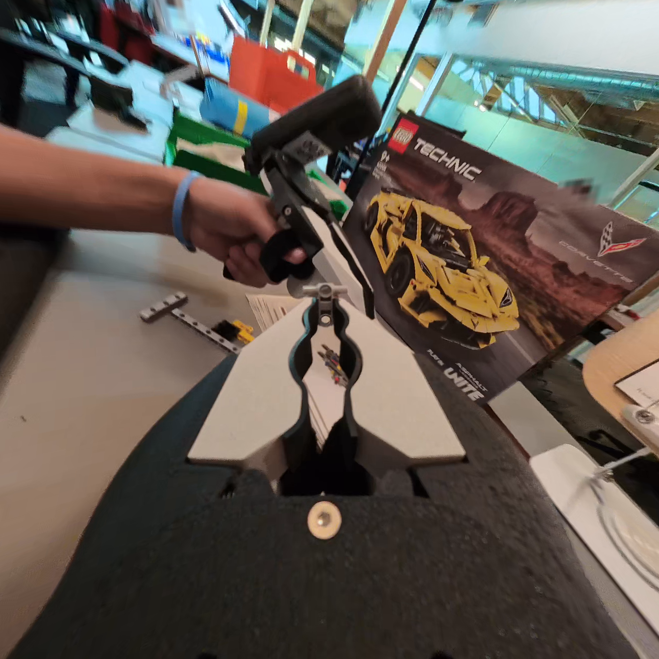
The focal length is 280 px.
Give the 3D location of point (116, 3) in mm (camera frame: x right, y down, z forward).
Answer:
(-1549, -2368, 2011)

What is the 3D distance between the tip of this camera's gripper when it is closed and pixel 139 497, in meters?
0.11

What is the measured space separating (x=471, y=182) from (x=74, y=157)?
426 millimetres

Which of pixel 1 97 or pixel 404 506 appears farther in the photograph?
pixel 1 97

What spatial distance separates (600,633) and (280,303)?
36.5cm

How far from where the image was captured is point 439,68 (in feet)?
15.60

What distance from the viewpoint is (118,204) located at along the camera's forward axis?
25.8 centimetres

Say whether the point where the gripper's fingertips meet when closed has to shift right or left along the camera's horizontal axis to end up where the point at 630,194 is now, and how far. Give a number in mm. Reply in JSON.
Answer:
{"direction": "right", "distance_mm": 3310}

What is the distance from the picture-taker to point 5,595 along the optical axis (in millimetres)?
126

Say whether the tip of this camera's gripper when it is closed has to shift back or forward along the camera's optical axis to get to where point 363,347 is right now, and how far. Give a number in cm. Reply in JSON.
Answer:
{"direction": "back", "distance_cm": 5.4}

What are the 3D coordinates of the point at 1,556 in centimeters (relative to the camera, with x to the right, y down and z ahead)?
(-15.7, 10.9, 13.3)

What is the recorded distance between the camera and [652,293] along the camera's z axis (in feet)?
8.09

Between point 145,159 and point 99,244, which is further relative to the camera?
point 145,159

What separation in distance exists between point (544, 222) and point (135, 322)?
438 millimetres

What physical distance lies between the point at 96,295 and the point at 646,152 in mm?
4732

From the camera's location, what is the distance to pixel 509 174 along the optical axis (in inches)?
12.94

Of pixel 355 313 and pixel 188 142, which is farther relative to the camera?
pixel 188 142

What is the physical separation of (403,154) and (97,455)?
1.656 ft

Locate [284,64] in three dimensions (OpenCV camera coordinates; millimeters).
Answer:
(-172, -1008, 1051)

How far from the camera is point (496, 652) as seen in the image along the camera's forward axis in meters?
0.04

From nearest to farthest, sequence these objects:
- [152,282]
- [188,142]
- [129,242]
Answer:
[152,282] → [129,242] → [188,142]

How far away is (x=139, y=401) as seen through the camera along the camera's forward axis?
8.34 inches

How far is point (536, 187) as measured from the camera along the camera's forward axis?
0.31 m

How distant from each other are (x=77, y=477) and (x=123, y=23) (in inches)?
128.86

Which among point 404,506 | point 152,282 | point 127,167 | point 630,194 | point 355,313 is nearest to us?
point 404,506

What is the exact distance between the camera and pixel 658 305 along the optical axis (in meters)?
2.42

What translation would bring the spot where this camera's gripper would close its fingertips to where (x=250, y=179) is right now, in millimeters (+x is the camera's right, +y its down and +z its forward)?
(-117, -209, 260)
